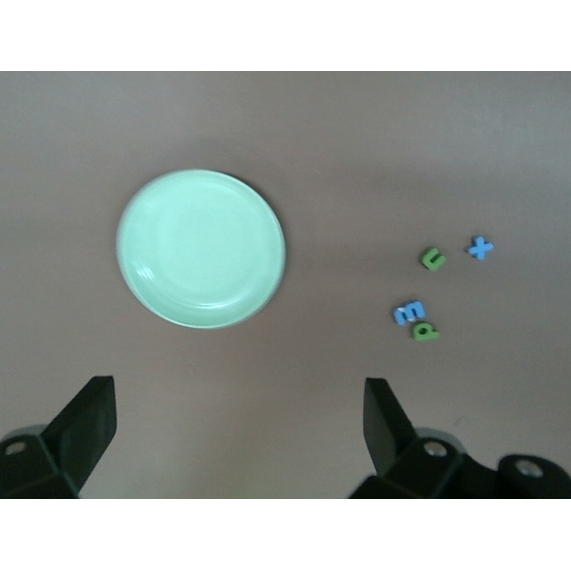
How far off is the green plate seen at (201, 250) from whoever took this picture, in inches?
It's about 21 in away.
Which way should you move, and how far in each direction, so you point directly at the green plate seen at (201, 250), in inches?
3 in left and 1 in up.
